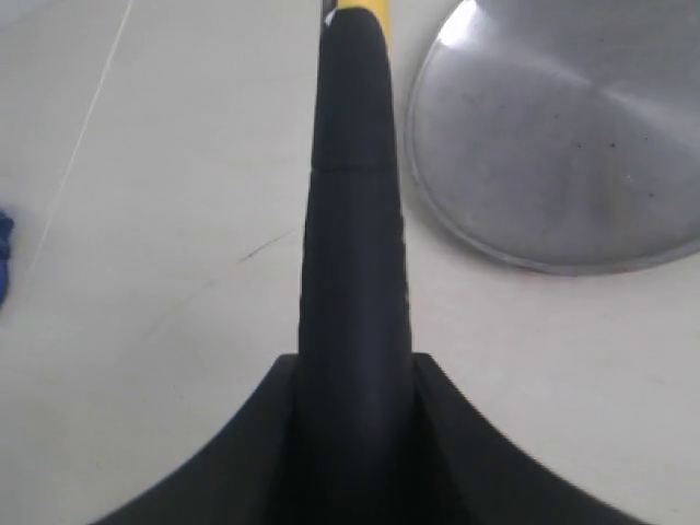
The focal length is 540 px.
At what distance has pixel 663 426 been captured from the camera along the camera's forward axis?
0.215m

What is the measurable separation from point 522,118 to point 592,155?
46 millimetres

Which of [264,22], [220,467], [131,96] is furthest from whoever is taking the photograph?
[131,96]

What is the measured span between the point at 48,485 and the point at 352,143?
0.496m

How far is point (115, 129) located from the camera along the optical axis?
0.606m

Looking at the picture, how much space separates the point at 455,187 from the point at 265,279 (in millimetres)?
156

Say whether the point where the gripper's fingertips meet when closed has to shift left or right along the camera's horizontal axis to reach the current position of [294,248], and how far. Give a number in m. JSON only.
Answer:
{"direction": "left", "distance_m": 0.039}

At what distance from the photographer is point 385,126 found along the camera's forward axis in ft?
0.368

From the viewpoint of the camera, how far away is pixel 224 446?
79 mm

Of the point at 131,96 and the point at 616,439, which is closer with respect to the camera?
the point at 616,439

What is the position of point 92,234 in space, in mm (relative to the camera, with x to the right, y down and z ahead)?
(-263, -7, 560)

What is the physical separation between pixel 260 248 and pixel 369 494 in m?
0.325

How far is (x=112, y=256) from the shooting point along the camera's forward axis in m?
0.521

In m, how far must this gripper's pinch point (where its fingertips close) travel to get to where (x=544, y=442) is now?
0.156

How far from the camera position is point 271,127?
0.436 meters

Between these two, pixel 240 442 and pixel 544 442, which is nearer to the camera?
pixel 240 442

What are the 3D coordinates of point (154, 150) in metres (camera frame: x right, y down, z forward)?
(-0.192, -0.090, 0.538)

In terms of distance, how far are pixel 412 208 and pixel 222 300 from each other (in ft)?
0.548

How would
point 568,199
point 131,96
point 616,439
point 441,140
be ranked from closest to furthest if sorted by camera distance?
point 616,439, point 568,199, point 441,140, point 131,96

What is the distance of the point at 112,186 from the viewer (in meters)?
0.568

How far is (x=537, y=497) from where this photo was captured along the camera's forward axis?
6.6 cm

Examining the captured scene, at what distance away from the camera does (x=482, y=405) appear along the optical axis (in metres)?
0.260

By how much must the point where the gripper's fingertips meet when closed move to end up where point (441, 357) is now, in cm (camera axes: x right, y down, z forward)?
(4.7, 2.7, 16.1)

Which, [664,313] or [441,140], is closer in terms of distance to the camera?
[664,313]

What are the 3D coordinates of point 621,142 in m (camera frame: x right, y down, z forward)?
(0.130, -0.047, 0.259)

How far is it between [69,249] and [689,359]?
56.7 cm

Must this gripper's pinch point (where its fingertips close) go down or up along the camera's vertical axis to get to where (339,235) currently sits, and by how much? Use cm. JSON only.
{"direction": "up", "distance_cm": 3.5}
